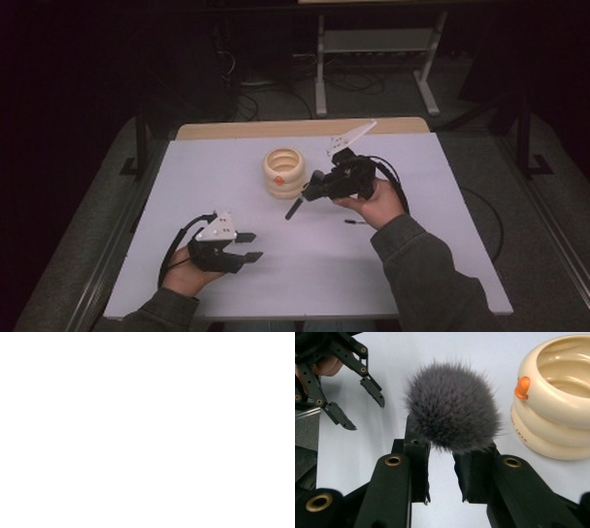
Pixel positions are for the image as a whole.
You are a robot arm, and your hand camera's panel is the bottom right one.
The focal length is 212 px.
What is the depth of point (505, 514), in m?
0.066
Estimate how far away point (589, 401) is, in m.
0.162
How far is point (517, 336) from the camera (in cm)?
36.5
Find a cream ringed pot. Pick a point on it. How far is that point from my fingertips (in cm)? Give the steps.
Where the fingertips would meet: pixel (435, 423), depth: about 11.2 cm
Cream ringed pot: pixel (574, 397), depth: about 16.7 cm
Forward = object depth - fingertip depth = 16.7 - 11.2 = 5.5 cm
Right of the fingertips: about 11.5 cm
Down from the fingertips: about -1.8 cm
Straight-line distance = sqrt(forward^2 + right^2 + down^2) = sqrt(5.5^2 + 11.5^2 + (-1.8)^2) = 12.9 cm
